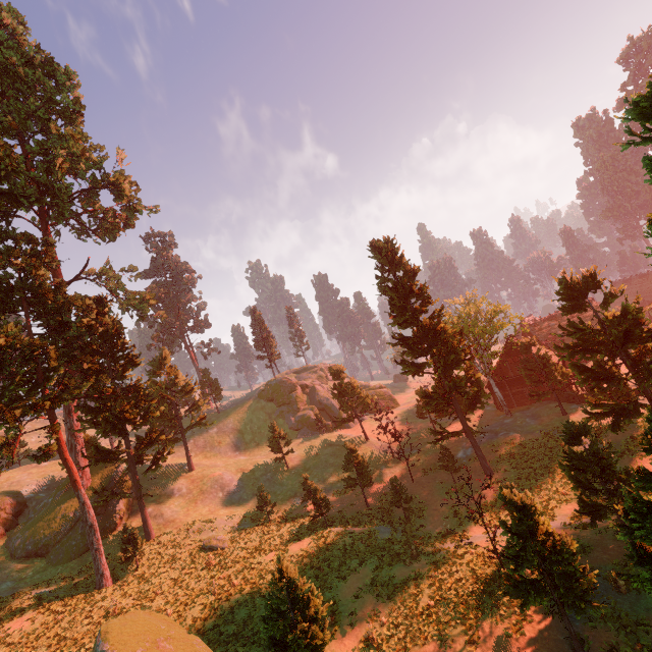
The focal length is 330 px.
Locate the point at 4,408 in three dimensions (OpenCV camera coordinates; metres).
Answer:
(-21.60, 5.51, 21.91)

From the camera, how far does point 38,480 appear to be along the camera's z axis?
1563 inches

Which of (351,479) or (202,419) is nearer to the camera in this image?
(351,479)

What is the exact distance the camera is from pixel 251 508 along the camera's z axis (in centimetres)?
3525

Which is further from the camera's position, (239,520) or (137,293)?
(137,293)

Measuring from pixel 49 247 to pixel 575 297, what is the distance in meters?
43.3

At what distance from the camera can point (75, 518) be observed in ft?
101

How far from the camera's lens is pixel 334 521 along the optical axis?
29375mm

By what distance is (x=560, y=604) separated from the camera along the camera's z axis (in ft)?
40.0

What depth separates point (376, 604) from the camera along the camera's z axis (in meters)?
18.4

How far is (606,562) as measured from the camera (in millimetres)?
15367

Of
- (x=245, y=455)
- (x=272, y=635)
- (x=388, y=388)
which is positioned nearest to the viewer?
(x=272, y=635)

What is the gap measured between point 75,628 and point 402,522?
2284cm

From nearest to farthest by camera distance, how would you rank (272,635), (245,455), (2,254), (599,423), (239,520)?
(272,635) < (2,254) < (599,423) < (239,520) < (245,455)

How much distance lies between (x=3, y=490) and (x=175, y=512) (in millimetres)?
21385

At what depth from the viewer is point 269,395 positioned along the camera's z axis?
189 feet

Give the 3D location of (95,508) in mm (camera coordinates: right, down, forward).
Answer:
(-22539, 17862, 31844)

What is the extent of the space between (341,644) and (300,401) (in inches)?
1595

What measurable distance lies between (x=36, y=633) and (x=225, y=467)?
24.4 m

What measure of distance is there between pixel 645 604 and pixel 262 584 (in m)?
20.0

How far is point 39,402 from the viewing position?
23.5 metres

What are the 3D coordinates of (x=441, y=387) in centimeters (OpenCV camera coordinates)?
(1165, 621, 3284)
